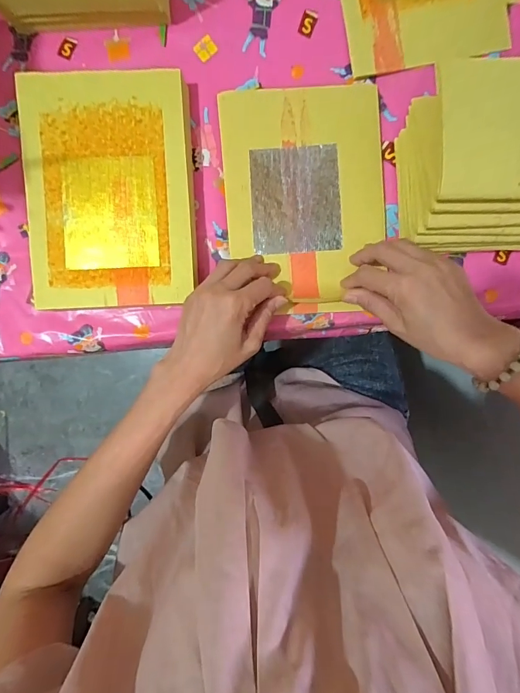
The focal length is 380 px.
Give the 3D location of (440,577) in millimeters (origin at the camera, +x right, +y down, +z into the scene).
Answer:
(89, 113, 187)

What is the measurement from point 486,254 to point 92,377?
43.17 inches

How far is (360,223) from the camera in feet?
1.294

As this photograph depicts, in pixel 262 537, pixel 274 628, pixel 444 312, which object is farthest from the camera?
pixel 444 312

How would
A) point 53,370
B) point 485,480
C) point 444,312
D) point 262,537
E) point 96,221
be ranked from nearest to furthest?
point 262,537, point 444,312, point 96,221, point 485,480, point 53,370

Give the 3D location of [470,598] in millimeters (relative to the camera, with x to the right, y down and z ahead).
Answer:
(105, 126, 190)

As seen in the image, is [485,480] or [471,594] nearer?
[471,594]

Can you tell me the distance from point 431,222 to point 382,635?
1.026ft

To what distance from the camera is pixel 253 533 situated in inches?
8.81

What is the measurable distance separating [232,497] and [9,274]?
343mm

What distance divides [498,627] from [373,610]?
0.197 feet

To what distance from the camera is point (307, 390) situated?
1.591 ft

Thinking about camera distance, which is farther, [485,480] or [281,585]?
[485,480]

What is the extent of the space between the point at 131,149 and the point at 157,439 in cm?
28.1

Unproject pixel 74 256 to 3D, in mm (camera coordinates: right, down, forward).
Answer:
(-184, -90, 377)

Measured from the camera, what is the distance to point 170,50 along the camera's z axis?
39.4 centimetres

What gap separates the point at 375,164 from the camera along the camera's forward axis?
394 mm

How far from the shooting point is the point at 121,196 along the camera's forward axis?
1.233ft

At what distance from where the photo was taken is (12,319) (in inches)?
16.02

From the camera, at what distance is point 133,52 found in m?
0.393

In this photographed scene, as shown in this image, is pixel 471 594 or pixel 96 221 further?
pixel 96 221

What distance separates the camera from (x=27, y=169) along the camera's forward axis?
1.220ft
